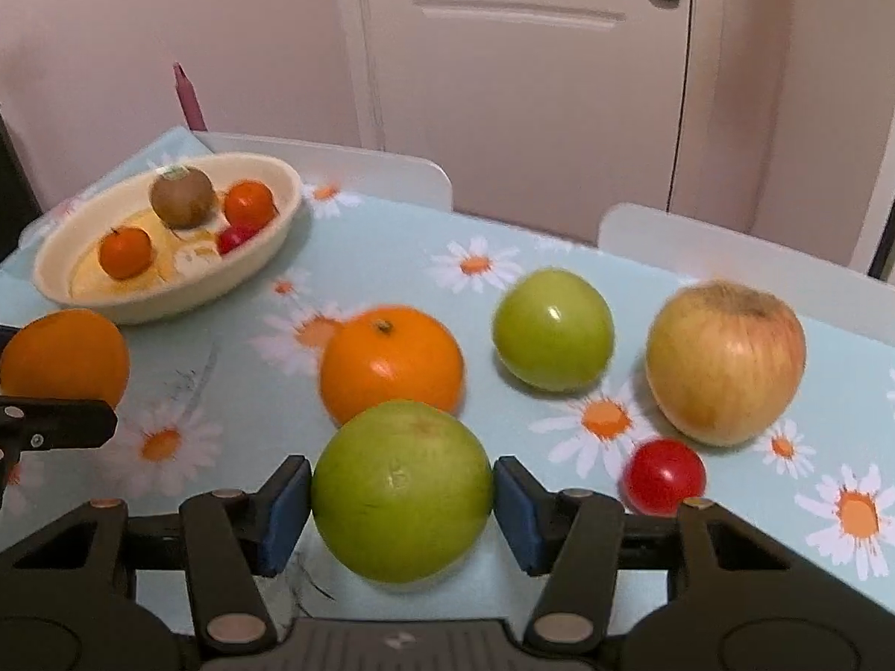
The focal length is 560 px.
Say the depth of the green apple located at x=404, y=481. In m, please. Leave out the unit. 0.124
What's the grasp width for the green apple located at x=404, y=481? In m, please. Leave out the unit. 0.045
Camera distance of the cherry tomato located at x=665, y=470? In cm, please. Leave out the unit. 18.7
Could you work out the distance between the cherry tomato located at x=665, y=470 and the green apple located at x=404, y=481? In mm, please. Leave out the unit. 119
